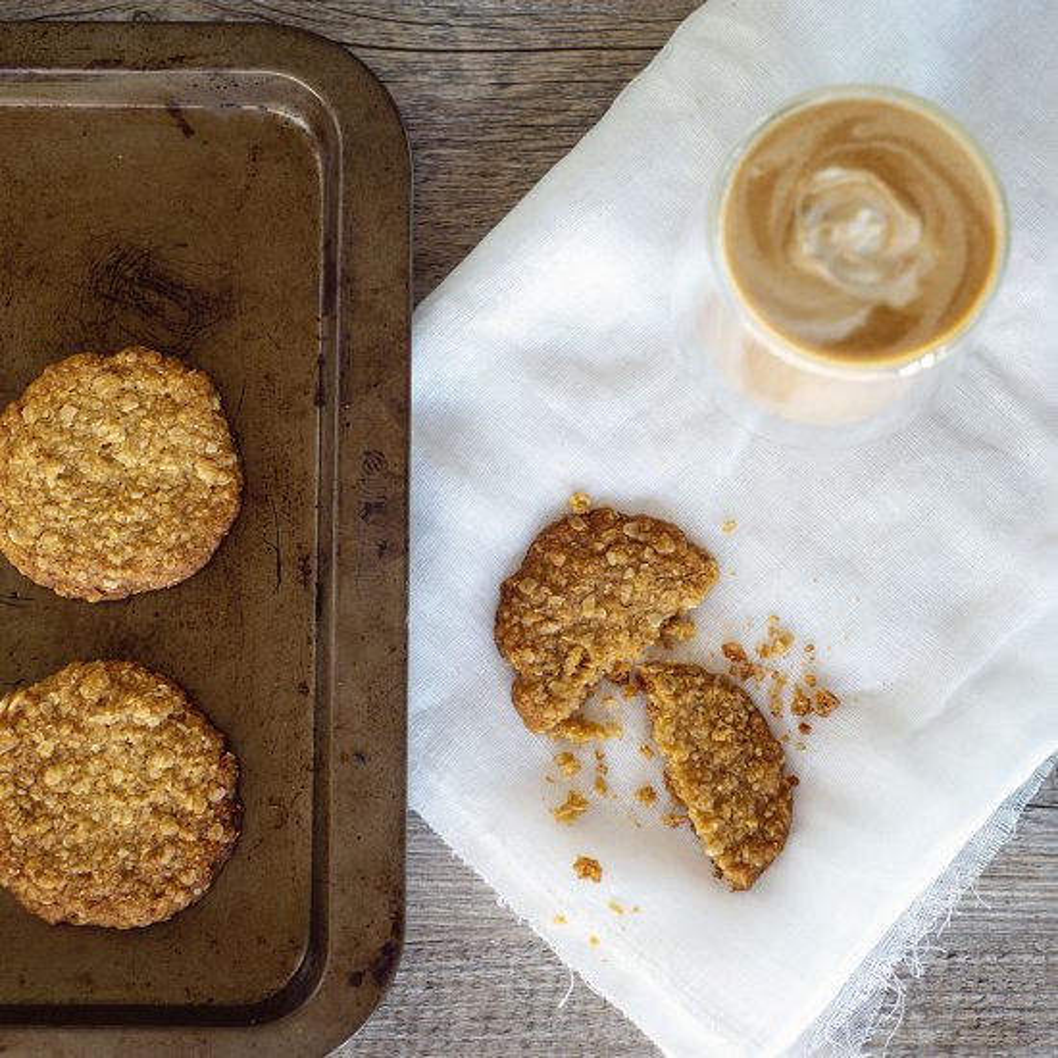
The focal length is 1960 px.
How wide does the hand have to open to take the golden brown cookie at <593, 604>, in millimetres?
roughly 47 mm

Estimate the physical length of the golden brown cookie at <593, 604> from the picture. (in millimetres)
I make the golden brown cookie at <593, 604> about 71 mm.

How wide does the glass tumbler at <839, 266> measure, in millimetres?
It measures about 76 mm.

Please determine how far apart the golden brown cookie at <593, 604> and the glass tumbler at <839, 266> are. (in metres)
The distance is about 0.146 m.

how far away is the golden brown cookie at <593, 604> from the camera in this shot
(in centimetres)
That's 59.4 cm.

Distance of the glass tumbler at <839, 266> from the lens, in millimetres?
I'd say 496 mm.

